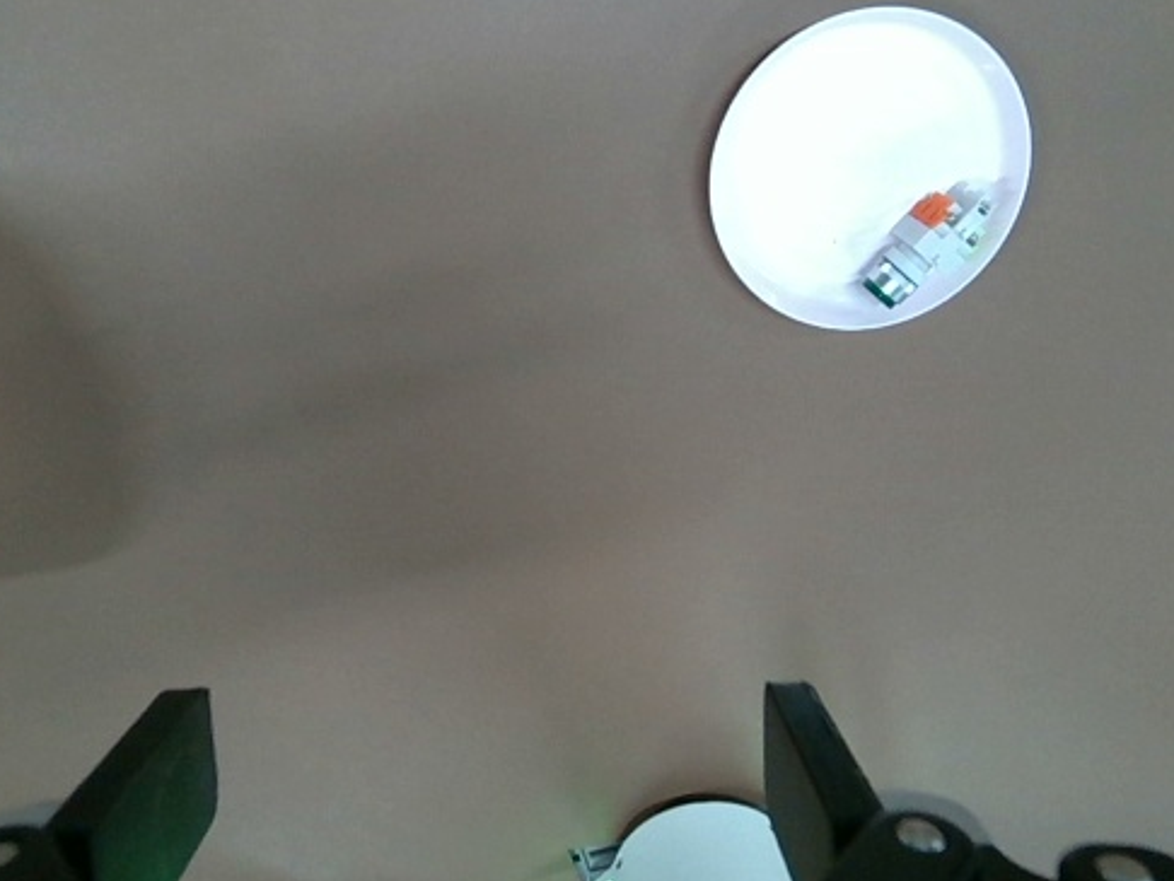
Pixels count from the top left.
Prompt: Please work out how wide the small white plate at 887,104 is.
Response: Close to 18.5 cm.

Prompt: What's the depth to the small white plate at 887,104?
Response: Approximately 53.2 cm.

